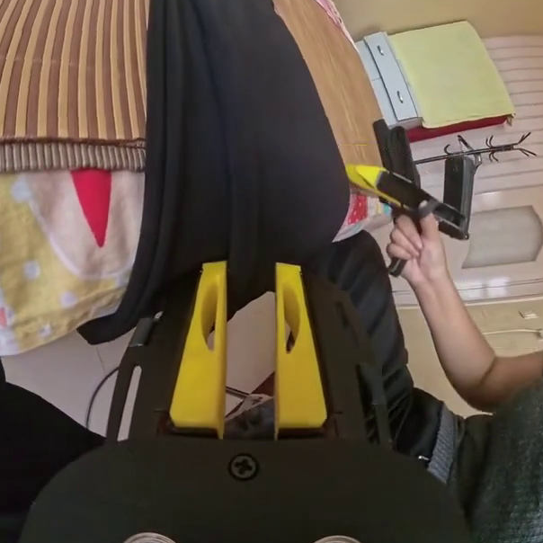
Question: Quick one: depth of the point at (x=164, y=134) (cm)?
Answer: Close to 9.0 cm.

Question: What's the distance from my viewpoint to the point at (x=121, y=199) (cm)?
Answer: The depth is 9.0 cm.

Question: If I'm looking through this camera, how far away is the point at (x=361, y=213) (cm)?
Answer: Depth: 42.2 cm.

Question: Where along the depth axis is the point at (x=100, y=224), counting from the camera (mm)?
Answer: Its depth is about 85 mm.

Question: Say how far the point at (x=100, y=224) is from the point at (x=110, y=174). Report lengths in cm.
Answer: It comes to 2.0 cm.

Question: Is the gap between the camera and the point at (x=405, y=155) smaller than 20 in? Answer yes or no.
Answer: No

